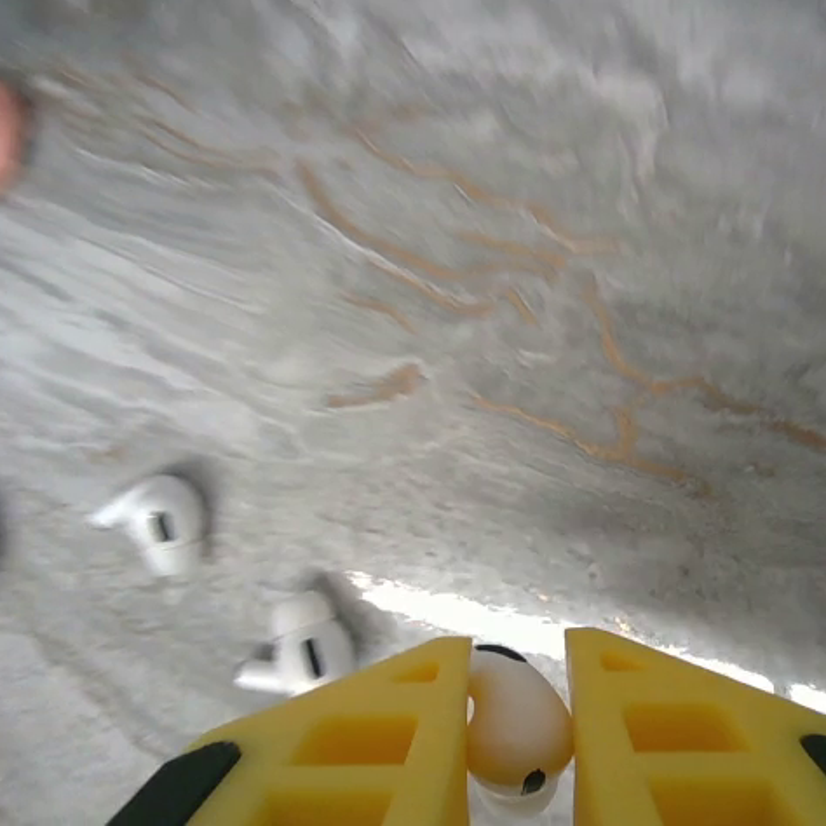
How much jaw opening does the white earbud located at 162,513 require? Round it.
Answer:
Approx. 2 centimetres.
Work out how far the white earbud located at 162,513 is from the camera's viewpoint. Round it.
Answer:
Approx. 15 centimetres.
